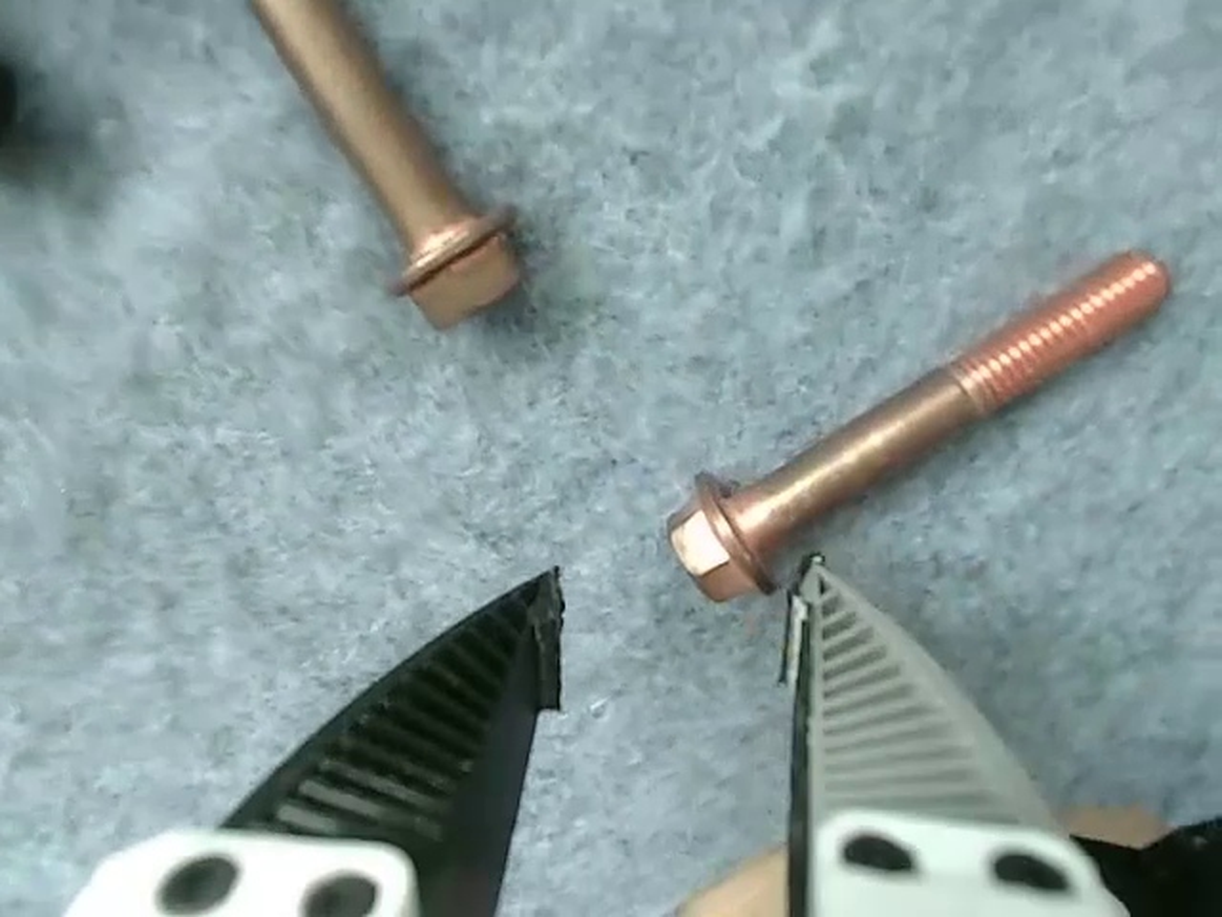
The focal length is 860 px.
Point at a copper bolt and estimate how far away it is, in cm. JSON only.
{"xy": [898, 430], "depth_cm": 12.2}
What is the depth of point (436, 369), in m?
0.127
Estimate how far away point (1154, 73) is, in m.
0.109
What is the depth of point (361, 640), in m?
0.147
